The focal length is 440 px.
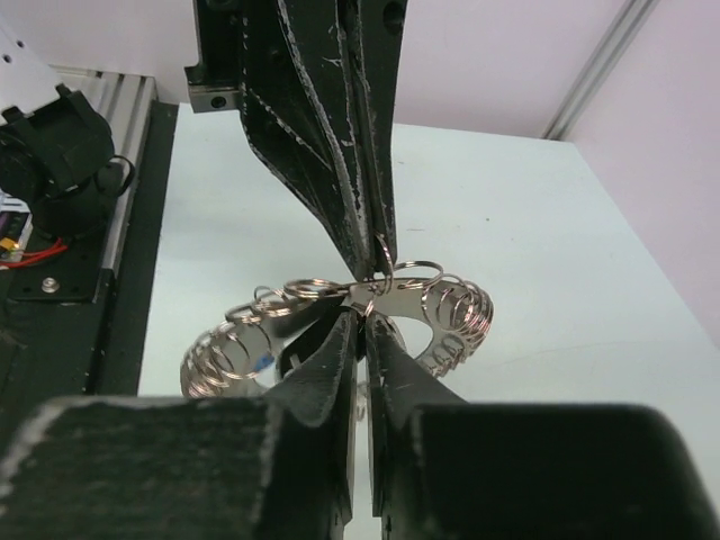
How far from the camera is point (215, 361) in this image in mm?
166

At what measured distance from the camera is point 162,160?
1.880 ft

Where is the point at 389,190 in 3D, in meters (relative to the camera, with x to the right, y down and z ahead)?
(0.008, -0.028, 0.148)

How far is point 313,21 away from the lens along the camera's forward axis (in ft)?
0.422

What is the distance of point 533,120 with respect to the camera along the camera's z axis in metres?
0.844

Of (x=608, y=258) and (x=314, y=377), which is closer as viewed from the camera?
(x=314, y=377)

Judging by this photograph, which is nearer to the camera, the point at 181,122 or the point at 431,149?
the point at 181,122

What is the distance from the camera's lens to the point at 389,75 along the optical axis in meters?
0.141

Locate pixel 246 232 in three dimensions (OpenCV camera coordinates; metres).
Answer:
(-0.140, -0.048, 0.521)

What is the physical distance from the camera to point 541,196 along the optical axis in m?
0.701

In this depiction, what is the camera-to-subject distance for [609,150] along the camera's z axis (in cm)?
74.6

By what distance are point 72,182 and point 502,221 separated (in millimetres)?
526

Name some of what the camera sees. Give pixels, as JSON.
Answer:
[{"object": "keyring", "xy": [457, 321]}]

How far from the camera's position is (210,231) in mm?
511

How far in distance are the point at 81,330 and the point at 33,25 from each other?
47.7 centimetres

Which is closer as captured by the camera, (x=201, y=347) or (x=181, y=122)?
(x=201, y=347)

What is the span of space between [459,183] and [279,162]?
0.536m

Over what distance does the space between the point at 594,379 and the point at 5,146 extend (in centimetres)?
61.7
